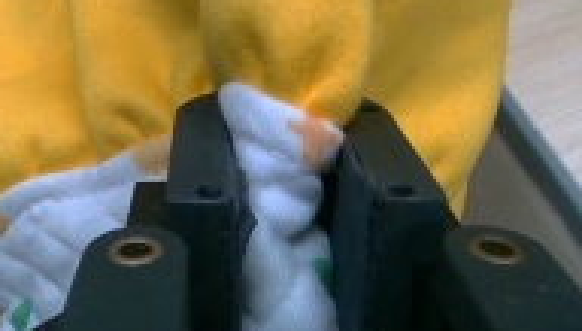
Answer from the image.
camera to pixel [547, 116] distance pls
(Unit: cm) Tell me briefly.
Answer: The depth of pixel [547, 116] is 30.8 cm.
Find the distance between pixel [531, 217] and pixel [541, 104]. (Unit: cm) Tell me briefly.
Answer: A straight line from pixel [531, 217] to pixel [541, 104] would be 11.1 cm long.
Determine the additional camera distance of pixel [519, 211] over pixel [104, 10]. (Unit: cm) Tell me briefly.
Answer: Relative to pixel [104, 10], pixel [519, 211] is further back by 10.3 cm.
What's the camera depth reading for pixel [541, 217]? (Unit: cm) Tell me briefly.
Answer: Pixel [541, 217] lies at roughly 21.2 cm from the camera.
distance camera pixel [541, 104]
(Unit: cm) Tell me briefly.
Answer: Relative to the camera, pixel [541, 104] sits at a depth of 31.1 cm.
